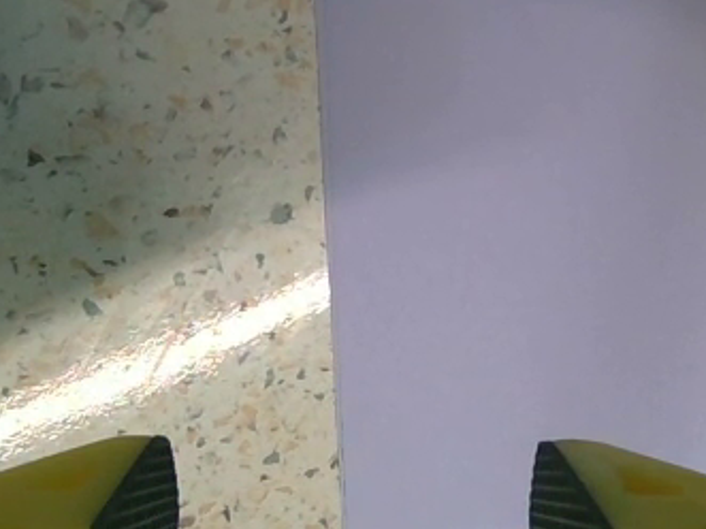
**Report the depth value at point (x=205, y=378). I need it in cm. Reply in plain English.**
Point (x=205, y=378) sits about 13.1 cm away.

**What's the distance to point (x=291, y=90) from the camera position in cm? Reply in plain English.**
Approximately 12.2 cm.

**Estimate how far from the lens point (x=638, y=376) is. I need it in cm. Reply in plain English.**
Depth: 17.9 cm.

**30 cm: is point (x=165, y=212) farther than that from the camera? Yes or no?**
No

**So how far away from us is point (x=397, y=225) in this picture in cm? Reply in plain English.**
13.8 cm.

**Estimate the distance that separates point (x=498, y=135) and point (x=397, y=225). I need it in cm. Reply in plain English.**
Roughly 2.4 cm in a straight line.

